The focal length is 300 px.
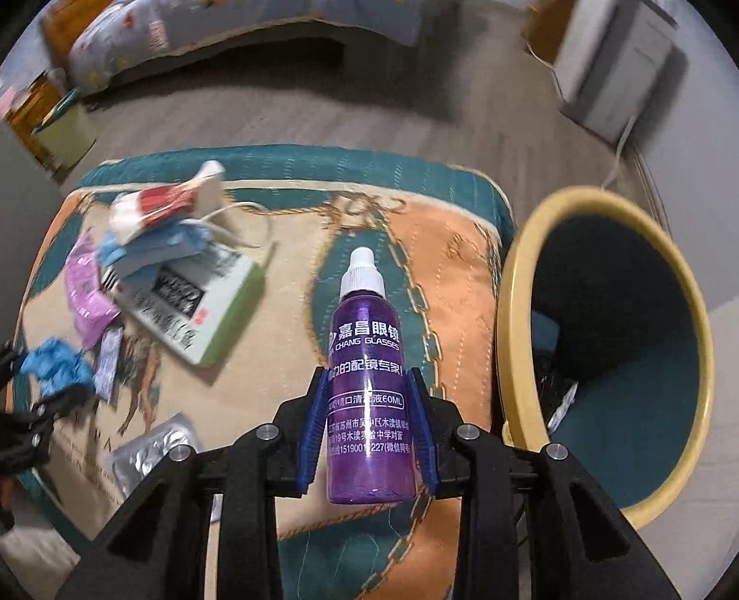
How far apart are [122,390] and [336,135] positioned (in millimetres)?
591

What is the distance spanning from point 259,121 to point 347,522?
76.1cm

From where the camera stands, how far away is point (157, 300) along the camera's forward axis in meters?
0.152

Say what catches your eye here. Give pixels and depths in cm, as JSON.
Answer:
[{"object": "purple bottle", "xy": [369, 390], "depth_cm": 9.4}, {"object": "yellow-rimmed bin", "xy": [510, 300], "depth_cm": 13.9}]

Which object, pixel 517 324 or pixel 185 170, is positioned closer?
pixel 517 324

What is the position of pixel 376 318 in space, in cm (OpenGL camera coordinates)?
(0.3, -0.7, -10.9)

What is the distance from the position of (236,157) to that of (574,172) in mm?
738

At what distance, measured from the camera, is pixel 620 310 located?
0.239m

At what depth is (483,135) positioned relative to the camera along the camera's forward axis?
0.573 metres

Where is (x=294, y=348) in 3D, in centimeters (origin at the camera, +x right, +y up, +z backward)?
(-4.1, -2.6, -15.7)

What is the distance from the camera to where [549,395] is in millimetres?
320

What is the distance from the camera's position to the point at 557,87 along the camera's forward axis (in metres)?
0.695

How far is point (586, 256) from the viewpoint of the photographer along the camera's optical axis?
220 mm

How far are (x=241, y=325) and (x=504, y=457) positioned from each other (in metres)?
0.151

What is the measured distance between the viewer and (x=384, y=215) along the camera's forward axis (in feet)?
0.580

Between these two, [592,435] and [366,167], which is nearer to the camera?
[366,167]

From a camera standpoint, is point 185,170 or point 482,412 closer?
point 482,412

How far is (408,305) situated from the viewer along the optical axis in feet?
0.532
